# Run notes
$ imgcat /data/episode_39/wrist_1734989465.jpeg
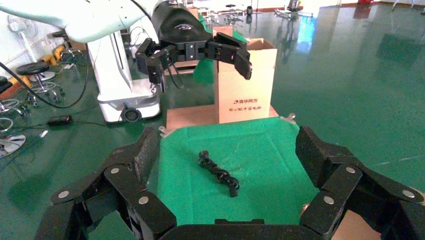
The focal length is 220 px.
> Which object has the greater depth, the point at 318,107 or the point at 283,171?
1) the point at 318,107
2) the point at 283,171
1) the point at 318,107
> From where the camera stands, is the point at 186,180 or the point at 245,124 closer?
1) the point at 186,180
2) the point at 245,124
1) the point at 186,180
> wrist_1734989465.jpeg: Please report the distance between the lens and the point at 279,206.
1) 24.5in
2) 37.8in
1) 24.5in
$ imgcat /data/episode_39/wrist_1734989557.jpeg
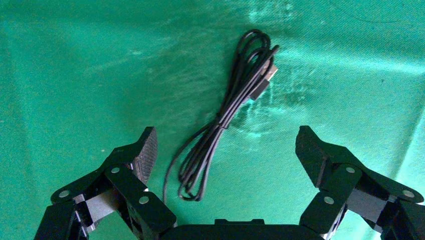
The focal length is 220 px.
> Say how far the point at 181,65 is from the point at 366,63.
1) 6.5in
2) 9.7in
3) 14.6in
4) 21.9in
1) 6.5in
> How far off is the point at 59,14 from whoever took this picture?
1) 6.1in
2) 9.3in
1) 6.1in
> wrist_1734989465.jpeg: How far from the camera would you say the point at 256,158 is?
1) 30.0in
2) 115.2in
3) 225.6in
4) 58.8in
1) 30.0in
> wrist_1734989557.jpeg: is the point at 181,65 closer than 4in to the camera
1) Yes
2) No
2) No
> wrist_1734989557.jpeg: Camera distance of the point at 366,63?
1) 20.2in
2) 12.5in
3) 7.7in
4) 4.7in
3) 7.7in
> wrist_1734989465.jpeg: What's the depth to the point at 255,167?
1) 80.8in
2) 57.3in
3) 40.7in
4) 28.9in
4) 28.9in
